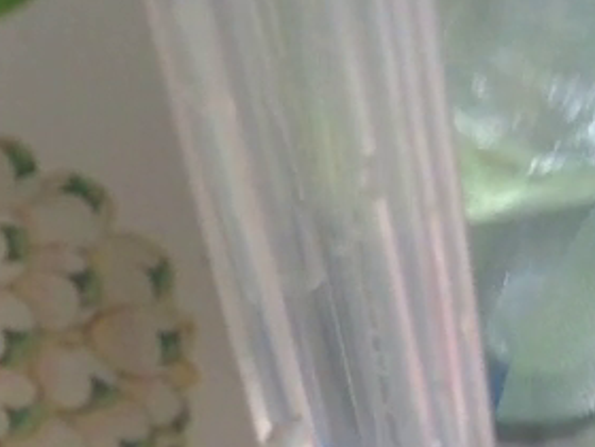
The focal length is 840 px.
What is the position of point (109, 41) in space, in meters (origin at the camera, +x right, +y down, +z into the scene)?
(-0.011, -0.010, 0.048)

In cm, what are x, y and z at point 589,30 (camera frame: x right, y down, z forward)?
(7.5, -4.9, 24.0)

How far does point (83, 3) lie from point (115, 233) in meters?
0.013

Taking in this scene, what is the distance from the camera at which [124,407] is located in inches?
1.94

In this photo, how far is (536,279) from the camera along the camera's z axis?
13.23 inches

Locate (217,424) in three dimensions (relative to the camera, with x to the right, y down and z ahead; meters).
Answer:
(-0.005, 0.012, 0.051)

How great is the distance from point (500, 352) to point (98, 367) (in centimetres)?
34.6

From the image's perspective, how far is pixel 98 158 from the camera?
0.049 meters

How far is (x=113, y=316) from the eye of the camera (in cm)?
4.9

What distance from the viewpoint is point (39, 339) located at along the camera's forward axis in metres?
0.048

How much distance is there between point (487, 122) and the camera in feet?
0.872

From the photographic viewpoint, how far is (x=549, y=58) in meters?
0.246

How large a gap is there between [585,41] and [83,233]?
0.218m

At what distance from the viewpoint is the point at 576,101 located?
10.05 inches

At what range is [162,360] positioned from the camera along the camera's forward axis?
50 millimetres

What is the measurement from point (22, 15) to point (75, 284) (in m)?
0.015
